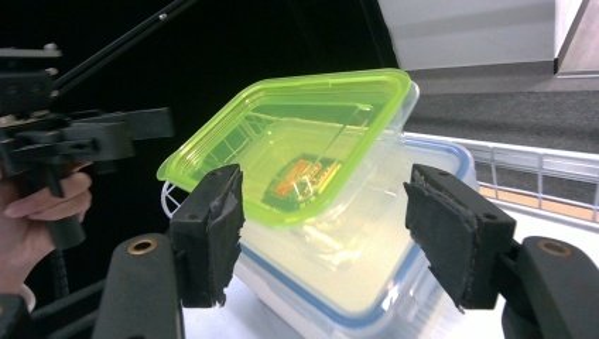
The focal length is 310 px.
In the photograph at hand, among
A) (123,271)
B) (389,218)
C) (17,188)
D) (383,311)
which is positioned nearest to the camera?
(123,271)

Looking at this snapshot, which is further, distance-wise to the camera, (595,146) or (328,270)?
(595,146)

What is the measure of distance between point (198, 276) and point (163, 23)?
49.20 inches

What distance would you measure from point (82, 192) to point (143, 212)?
1.009 meters

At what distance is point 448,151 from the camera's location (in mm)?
178

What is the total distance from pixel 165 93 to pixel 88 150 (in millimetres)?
1081

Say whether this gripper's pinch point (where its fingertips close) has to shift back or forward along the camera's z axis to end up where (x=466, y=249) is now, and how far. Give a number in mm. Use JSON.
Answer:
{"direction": "back", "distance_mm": 39}

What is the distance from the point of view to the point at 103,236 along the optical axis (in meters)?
1.101

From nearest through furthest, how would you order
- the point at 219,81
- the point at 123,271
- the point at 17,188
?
1. the point at 123,271
2. the point at 17,188
3. the point at 219,81

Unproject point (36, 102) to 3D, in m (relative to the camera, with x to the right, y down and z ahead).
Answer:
(-0.217, -0.055, 0.251)

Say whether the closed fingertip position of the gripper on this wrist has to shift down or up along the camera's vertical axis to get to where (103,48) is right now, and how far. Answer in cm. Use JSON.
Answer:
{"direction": "up", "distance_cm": 40.7}

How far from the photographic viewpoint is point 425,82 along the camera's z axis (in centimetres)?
181.2

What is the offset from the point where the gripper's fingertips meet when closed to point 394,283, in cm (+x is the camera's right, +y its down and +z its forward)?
(3.5, 4.6, 2.8)

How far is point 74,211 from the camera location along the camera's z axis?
0.842 feet

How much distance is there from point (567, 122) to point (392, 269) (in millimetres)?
1483

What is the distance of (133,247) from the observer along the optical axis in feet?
0.218

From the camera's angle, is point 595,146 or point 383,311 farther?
point 595,146

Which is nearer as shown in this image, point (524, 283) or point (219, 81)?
point (524, 283)

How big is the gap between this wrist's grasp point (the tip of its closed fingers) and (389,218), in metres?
0.070

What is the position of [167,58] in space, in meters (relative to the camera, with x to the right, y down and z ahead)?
(-0.494, -0.415, 1.147)

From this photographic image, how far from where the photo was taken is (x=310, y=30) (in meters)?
1.440

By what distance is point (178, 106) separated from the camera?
1221 millimetres

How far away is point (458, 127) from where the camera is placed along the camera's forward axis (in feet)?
4.739

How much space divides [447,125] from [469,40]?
0.479 metres

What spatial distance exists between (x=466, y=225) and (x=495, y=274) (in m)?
0.013

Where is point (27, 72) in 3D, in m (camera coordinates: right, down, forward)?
(-0.218, -0.077, 0.245)

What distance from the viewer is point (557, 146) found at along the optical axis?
114.5 cm
